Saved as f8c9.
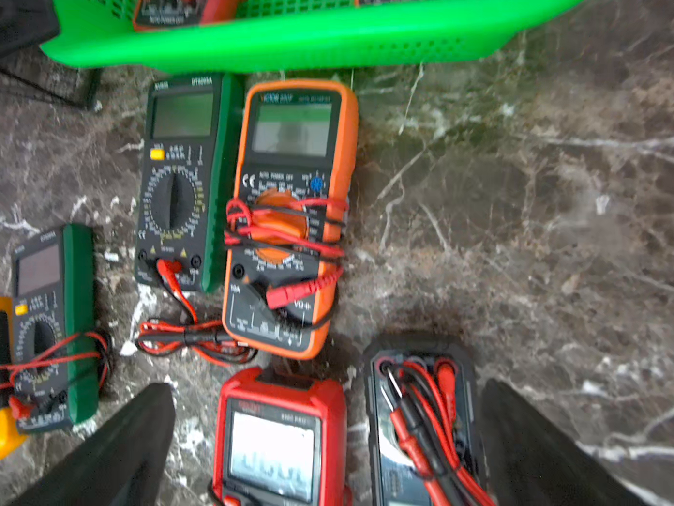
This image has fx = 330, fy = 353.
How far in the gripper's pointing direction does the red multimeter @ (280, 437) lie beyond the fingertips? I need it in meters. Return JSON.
{"result_m": 0.058}

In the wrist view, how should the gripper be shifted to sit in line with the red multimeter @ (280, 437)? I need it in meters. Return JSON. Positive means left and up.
{"left_m": 0.027, "up_m": -0.113}

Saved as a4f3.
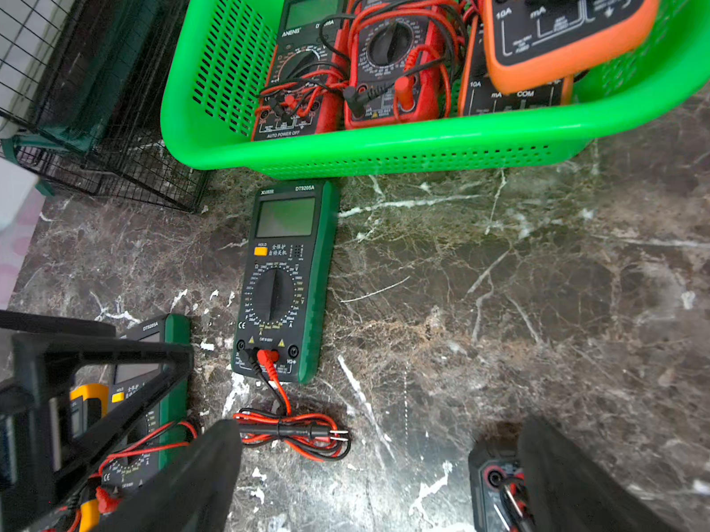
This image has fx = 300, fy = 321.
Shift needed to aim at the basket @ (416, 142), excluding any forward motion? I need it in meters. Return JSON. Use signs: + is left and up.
{"left_m": -0.020, "up_m": 0.071}

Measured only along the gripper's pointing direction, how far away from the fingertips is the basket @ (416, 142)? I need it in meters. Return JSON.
{"result_m": 0.115}

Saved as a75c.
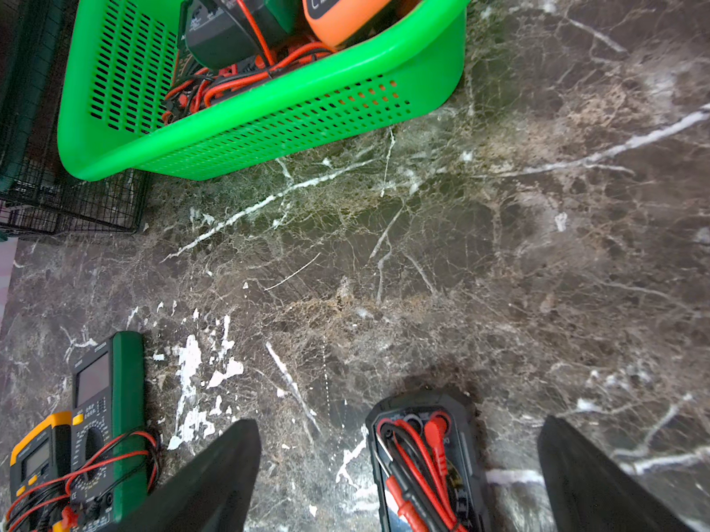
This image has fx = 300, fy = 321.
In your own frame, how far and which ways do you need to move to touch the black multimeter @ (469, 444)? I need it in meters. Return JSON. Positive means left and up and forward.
{"left_m": -0.038, "up_m": -0.066, "forward_m": 0.043}

